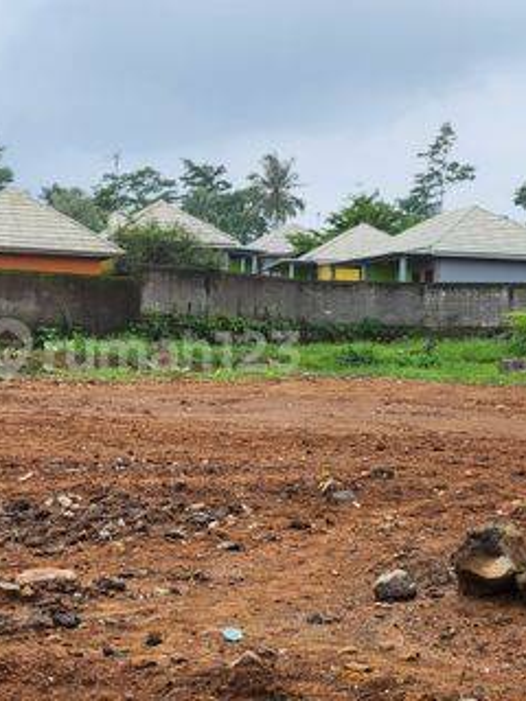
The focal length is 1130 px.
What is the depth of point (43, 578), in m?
4.961
